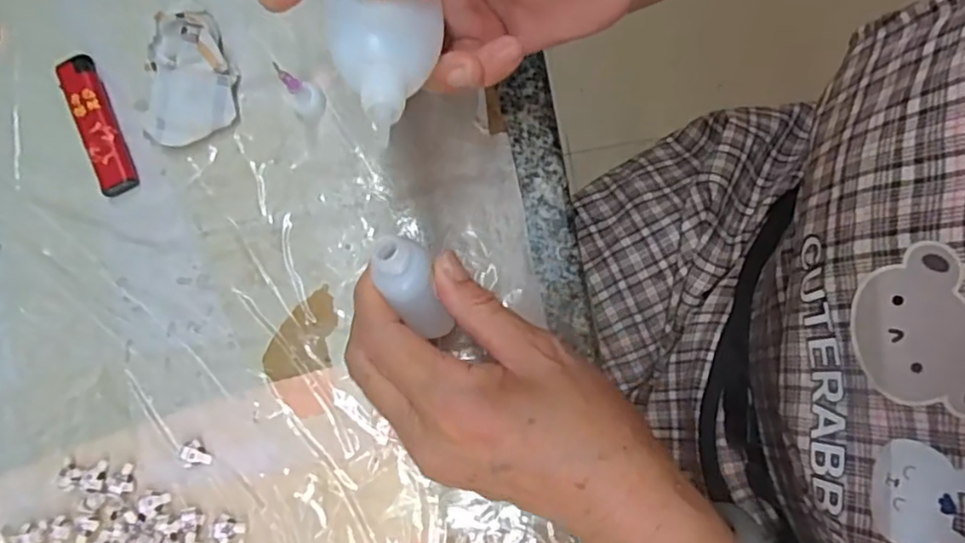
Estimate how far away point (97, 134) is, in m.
0.325
